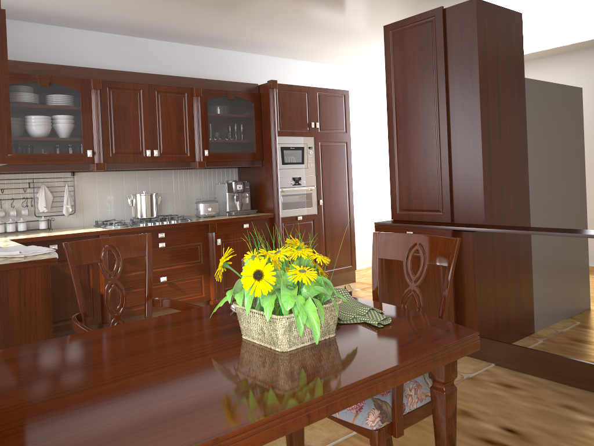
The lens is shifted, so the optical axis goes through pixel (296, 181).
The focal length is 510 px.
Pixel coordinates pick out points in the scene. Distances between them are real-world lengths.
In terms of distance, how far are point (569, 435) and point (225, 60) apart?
13.7 feet

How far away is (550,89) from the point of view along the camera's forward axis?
3.74 metres

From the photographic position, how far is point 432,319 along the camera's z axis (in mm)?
1329

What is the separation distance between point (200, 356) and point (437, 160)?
8.48 ft

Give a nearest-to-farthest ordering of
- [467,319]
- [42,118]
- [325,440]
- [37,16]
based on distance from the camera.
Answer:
1. [325,440]
2. [467,319]
3. [42,118]
4. [37,16]

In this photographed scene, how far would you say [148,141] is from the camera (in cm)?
413

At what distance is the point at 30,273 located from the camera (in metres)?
2.34

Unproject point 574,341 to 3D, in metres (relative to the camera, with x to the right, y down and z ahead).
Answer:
(1.81, 1.04, 3.35)

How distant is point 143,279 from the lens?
3.96 metres

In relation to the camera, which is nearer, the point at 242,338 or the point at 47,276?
the point at 242,338

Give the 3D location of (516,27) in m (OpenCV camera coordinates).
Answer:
(1.47, -1.04, 3.44)

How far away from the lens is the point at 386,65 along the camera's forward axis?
12.1ft

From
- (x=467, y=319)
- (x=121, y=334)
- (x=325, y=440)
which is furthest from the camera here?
(x=467, y=319)

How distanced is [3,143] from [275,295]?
1770mm

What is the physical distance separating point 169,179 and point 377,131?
9.48 feet

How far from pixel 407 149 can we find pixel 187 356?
2.71 metres

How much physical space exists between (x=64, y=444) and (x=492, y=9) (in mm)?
3313

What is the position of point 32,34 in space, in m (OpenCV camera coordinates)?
(-2.08, -1.16, 4.04)

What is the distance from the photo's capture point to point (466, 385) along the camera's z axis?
2.73 meters

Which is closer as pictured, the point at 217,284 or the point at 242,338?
the point at 242,338

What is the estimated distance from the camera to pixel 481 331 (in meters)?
3.11

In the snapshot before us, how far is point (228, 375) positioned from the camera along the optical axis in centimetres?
101

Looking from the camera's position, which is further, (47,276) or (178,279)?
(178,279)
